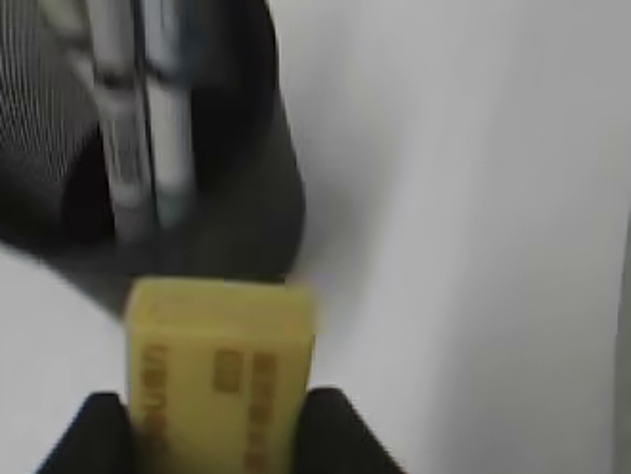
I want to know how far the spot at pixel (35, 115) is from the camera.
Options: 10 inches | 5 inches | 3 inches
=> 10 inches
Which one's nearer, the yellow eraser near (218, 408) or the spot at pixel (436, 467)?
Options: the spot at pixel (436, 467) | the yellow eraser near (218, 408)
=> the yellow eraser near (218, 408)
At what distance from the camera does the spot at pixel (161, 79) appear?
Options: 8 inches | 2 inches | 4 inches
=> 8 inches
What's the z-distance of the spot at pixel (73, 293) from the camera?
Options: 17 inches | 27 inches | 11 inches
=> 11 inches
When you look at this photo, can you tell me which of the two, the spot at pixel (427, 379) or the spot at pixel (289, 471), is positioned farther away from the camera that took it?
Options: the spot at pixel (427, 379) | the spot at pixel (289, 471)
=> the spot at pixel (427, 379)
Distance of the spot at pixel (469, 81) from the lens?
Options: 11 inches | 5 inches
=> 11 inches
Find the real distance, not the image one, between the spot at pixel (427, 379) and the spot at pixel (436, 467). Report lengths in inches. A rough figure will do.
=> 1 inch
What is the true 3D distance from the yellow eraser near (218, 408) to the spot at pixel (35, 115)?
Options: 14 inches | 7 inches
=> 7 inches
